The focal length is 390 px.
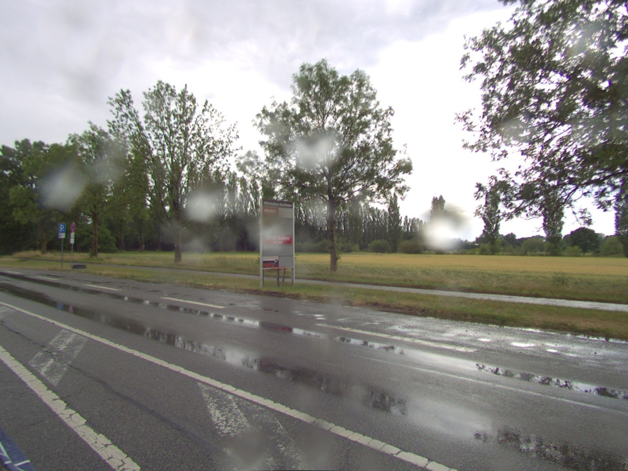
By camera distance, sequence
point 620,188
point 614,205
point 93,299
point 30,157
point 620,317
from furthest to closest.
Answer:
point 30,157 > point 614,205 > point 620,188 > point 93,299 > point 620,317

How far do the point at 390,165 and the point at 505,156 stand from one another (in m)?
8.61

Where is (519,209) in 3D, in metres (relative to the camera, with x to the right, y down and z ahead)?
(7.92, -0.99, 15.41)

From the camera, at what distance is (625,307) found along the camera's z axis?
1143 centimetres

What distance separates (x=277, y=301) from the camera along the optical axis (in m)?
11.6

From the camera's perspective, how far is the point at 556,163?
14239 mm

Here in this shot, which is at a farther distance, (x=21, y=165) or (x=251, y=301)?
(x=21, y=165)

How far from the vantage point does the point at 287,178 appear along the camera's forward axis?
75.6ft

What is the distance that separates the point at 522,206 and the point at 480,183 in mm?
1929

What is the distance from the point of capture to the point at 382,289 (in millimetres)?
14291

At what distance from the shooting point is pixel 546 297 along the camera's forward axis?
13.7m

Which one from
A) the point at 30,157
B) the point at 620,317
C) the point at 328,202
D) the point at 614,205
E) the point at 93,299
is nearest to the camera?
the point at 620,317

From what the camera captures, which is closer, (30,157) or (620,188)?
(620,188)

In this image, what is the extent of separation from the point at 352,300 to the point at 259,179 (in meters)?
10.3

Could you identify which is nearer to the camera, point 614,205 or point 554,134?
point 554,134

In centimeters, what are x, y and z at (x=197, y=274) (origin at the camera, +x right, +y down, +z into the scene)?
(-724, 235, 2409)

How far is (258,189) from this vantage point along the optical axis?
826 inches

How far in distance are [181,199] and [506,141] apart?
24.3 meters

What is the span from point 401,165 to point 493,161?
28.6 ft

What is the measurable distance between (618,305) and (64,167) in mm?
44160

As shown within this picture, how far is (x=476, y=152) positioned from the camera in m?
13.2

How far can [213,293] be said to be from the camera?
1362 centimetres

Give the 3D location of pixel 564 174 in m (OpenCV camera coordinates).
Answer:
(8.99, -2.12, 14.38)
